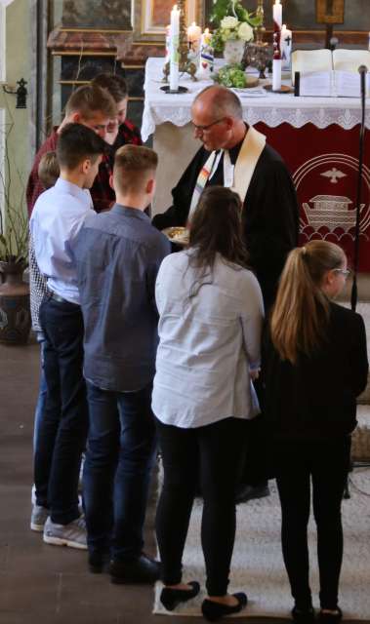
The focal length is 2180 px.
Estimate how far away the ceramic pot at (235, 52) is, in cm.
1365.4
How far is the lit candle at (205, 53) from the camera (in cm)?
1386.1
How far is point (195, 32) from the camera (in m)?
14.075
